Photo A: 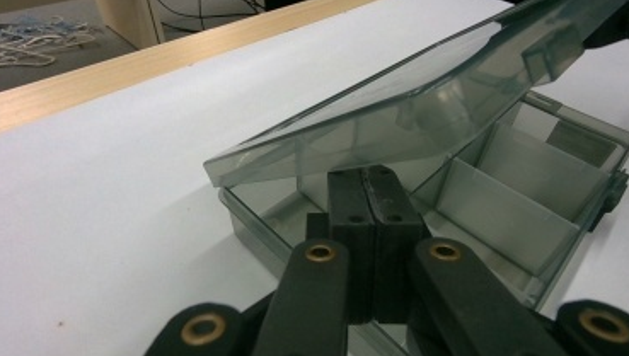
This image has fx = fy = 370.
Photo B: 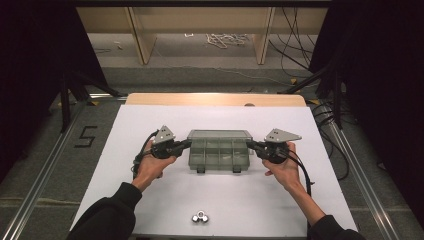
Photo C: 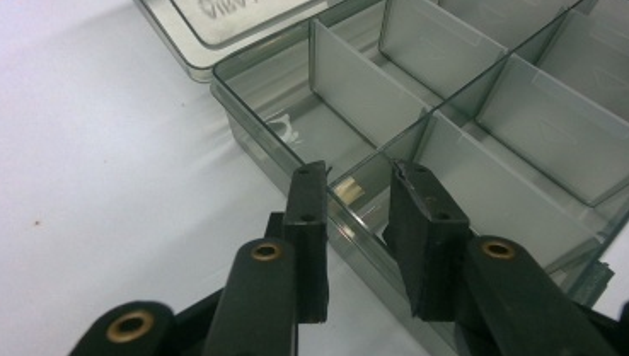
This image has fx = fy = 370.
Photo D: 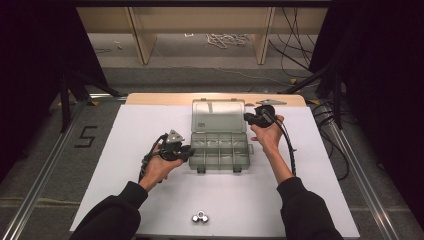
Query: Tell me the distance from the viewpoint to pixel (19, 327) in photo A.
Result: 162 mm.
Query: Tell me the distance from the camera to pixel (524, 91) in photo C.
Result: 145 mm.
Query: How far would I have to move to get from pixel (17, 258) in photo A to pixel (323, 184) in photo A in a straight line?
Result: 154 mm.
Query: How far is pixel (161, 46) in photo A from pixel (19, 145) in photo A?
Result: 192 mm.
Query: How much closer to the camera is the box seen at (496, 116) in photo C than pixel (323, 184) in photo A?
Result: 42 mm.
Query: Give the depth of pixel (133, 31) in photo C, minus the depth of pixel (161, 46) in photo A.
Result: -184 mm.
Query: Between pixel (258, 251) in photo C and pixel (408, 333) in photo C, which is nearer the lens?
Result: Pixel (258, 251) in photo C.
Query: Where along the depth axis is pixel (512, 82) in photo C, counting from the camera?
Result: 147 mm.
